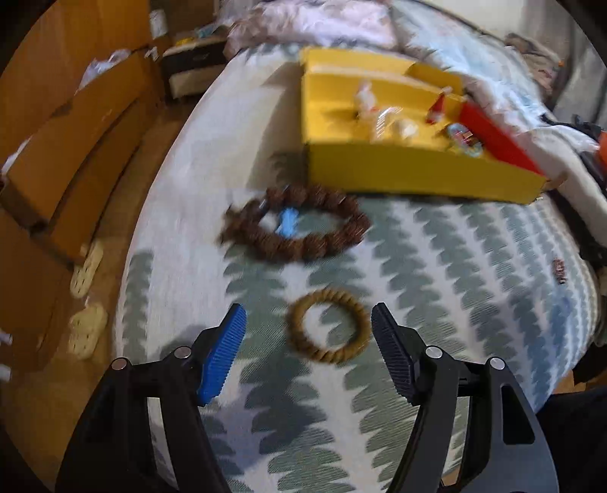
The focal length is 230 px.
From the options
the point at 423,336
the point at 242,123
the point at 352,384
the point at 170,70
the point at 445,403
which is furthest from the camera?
the point at 170,70

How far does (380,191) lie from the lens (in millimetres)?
236

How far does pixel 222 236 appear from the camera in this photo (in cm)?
19.1

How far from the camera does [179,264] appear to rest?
0.18 meters

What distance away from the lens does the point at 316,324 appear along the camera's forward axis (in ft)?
0.52

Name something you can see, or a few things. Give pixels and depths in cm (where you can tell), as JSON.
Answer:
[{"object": "yellow box", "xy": [414, 178], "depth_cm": 20.1}, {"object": "tan twisted ring bracelet", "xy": [327, 326]}, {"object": "dark brown bead bracelet", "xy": [300, 227]}]

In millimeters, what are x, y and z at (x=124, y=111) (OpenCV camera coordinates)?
(-764, -575, 642)

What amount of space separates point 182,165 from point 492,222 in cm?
39.1

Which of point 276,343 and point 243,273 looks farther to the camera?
point 243,273

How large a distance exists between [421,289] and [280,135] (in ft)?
0.78

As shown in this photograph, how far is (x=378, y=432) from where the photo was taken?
4.31 inches

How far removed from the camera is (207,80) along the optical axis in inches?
43.97

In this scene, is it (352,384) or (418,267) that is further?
(418,267)

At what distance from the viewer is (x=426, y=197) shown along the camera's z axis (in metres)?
0.24

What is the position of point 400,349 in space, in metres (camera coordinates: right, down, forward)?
(0.036, 0.038, 0.077)

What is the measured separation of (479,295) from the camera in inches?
6.88

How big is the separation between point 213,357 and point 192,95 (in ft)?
5.65

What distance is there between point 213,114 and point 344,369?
15.75 inches
